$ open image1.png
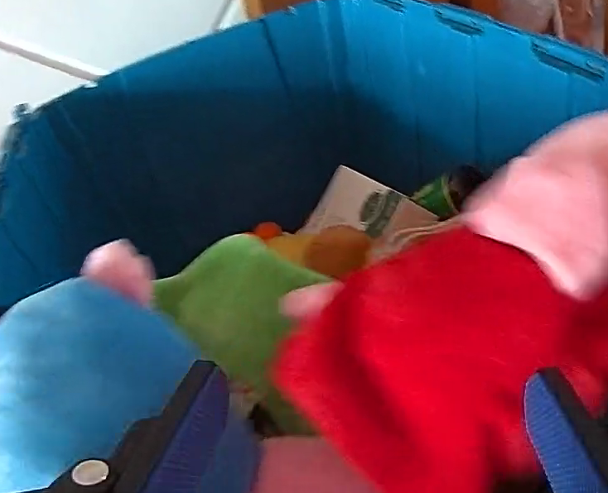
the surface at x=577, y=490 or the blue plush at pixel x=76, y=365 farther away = blue plush at pixel x=76, y=365
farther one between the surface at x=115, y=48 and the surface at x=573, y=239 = surface at x=115, y=48
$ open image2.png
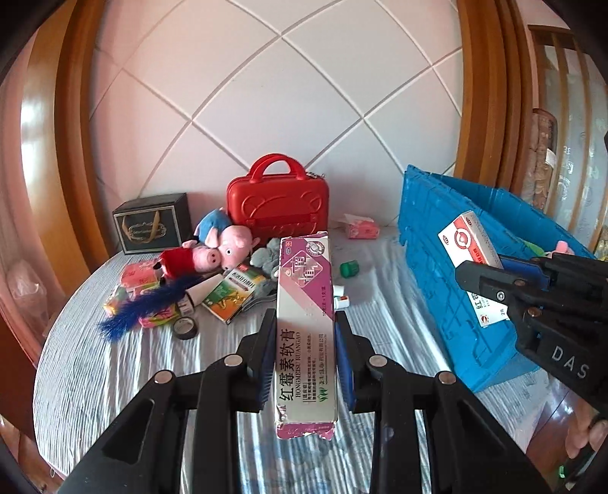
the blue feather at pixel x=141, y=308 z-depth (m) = 0.40
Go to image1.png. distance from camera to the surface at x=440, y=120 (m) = 0.44
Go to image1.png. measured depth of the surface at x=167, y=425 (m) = 0.09
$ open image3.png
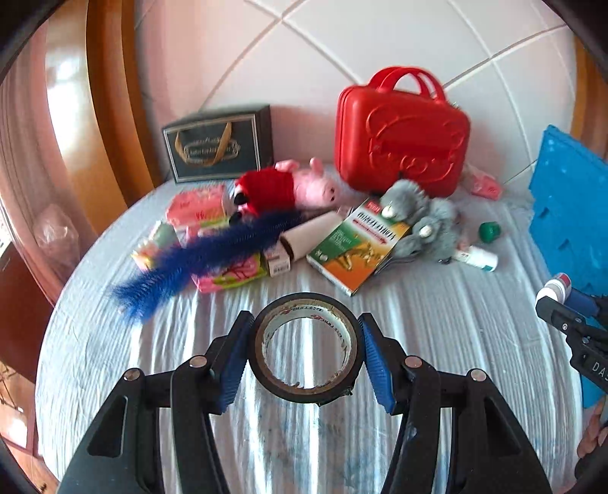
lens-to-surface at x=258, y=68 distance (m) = 0.45
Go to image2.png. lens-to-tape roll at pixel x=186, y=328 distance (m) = 0.44
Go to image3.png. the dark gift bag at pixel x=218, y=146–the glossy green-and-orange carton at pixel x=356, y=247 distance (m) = 0.41
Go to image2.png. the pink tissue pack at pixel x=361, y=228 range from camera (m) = 0.81
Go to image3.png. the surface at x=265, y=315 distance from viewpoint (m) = 0.11
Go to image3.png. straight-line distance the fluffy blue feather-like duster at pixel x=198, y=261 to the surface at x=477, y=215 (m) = 0.59
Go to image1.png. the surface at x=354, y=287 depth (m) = 0.17
